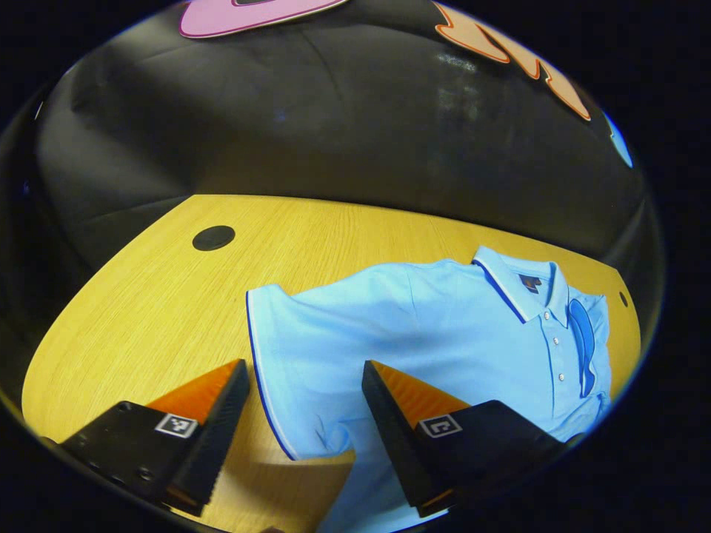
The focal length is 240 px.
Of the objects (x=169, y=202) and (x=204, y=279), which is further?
(x=169, y=202)

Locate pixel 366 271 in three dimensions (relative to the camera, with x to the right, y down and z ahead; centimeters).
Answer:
(1.0, 0.5, 21.1)

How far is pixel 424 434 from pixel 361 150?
0.302m

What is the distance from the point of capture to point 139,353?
10.9 cm

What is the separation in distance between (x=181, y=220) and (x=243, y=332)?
226 millimetres

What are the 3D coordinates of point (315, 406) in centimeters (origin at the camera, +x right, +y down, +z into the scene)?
(-1.9, 9.4, 11.5)

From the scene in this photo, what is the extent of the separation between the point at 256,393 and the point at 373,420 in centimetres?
7.5

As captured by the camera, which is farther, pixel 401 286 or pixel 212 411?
pixel 401 286

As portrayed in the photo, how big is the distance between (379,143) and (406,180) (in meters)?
0.067

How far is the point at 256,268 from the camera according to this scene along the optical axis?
0.653 feet

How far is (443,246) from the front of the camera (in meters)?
0.261

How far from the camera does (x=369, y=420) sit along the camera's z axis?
0.369 feet

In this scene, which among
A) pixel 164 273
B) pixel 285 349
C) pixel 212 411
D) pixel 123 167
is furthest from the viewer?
pixel 123 167

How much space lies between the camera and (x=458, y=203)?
1.019 feet

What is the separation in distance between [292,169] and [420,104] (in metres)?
0.191

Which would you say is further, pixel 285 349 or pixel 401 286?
pixel 401 286

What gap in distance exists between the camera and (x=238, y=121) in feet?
0.716

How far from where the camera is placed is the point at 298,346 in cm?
14.5

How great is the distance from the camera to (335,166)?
0.277 metres

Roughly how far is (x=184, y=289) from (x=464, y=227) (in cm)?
34.7

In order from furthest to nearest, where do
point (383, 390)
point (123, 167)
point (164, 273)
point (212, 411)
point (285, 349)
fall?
point (123, 167)
point (164, 273)
point (285, 349)
point (383, 390)
point (212, 411)

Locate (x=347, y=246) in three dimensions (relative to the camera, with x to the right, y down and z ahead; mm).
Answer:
(-8, -23, 239)

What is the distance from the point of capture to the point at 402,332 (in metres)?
0.168
